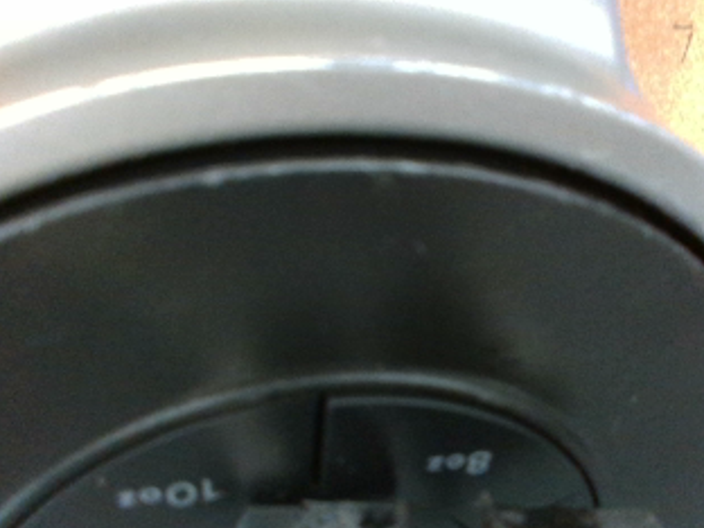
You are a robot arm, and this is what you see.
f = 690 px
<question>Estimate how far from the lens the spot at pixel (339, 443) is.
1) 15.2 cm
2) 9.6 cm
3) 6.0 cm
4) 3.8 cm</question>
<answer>3</answer>
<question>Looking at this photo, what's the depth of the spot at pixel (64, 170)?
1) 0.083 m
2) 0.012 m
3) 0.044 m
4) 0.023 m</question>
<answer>3</answer>
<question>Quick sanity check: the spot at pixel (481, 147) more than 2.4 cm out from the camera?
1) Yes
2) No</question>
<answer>1</answer>
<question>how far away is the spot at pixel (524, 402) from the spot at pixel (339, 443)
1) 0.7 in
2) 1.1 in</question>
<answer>1</answer>
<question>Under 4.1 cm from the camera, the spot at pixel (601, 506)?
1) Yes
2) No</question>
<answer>2</answer>
